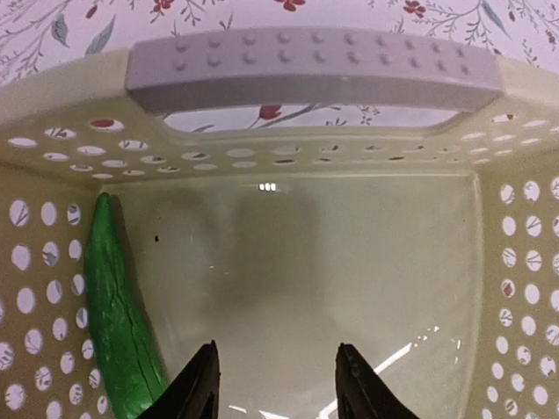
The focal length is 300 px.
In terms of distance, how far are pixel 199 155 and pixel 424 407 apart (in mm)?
169

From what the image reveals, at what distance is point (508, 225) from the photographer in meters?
0.112

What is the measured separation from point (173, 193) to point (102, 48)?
0.097 m

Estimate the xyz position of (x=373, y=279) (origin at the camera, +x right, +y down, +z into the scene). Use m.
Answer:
(0.042, 0.032, 0.129)

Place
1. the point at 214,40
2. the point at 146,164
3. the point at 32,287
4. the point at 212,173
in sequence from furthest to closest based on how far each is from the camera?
the point at 212,173
the point at 146,164
the point at 32,287
the point at 214,40

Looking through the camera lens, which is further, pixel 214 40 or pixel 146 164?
pixel 146 164

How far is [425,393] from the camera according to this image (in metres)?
0.128

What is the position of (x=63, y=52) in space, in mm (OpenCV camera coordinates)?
(-128, -93, 129)

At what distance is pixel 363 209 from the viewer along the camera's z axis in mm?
129

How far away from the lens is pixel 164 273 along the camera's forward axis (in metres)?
0.126

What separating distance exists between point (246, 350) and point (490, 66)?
0.137m

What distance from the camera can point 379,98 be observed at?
0.189ft

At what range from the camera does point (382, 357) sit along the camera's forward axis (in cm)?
12.8

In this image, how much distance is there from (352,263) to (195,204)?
0.074m

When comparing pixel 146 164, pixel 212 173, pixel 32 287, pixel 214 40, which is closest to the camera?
pixel 214 40

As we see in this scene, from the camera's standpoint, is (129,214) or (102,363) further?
(129,214)

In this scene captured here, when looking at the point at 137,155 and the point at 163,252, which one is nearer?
the point at 137,155

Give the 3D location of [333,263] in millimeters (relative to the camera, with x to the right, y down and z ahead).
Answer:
(24, 24, 128)

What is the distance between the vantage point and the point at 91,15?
130mm

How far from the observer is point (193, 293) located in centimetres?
12.6

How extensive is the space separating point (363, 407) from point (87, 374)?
4.13 inches

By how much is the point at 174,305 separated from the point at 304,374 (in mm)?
69

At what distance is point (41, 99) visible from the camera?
4.7 centimetres
